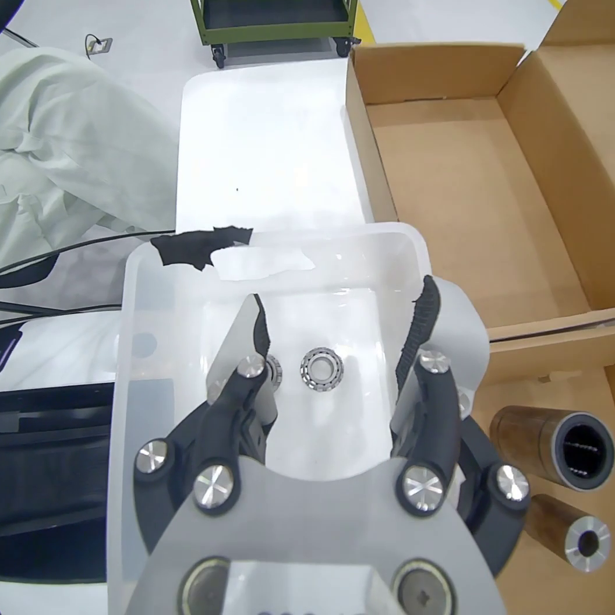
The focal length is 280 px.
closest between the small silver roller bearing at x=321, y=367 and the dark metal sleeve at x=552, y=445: the dark metal sleeve
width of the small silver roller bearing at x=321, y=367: 0.038 metres
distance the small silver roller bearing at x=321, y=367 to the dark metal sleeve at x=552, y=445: 0.175 metres
